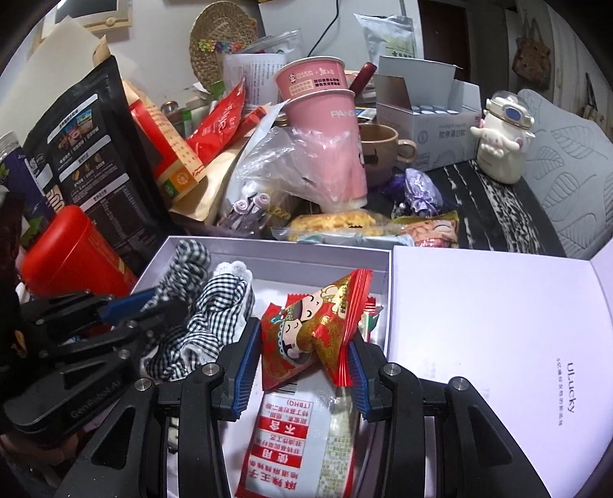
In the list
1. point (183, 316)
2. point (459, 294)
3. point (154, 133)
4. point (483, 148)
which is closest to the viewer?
point (459, 294)

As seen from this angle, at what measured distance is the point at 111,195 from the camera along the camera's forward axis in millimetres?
185

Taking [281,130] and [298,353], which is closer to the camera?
[298,353]

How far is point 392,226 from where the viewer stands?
181mm

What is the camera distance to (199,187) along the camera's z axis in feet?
0.777

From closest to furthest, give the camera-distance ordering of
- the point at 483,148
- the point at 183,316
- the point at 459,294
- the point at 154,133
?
the point at 459,294 < the point at 183,316 < the point at 154,133 < the point at 483,148

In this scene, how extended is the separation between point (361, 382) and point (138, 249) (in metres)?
0.277

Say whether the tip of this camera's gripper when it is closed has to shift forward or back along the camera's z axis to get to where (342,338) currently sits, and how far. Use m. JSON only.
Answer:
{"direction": "back", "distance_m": 0.034}

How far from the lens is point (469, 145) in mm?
318

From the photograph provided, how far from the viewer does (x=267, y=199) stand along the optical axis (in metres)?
0.187

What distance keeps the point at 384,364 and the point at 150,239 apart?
10.80 inches

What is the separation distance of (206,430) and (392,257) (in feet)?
0.497

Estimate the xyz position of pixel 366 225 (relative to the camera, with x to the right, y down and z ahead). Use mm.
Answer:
(54, -30, 189)

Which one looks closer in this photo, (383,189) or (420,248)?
(420,248)

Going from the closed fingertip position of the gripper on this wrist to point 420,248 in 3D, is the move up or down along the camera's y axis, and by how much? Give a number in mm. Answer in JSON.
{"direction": "up", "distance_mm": 46}

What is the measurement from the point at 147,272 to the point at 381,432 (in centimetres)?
23.4

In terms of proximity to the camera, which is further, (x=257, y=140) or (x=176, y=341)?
(x=257, y=140)

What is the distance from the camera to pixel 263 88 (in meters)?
0.273

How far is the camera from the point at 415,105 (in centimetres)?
31.6

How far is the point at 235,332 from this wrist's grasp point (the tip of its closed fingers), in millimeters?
53

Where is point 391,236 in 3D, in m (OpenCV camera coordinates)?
(0.070, -0.020, 0.175)

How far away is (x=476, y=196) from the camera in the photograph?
0.910 ft

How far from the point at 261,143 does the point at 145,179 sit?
0.452 feet

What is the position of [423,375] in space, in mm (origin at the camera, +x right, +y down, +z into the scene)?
(63, 59, 100)

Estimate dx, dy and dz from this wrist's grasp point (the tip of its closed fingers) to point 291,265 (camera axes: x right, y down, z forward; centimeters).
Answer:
(-1.0, -3.3, 7.3)

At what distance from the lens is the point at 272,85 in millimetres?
269

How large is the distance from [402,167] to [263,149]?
22.1cm
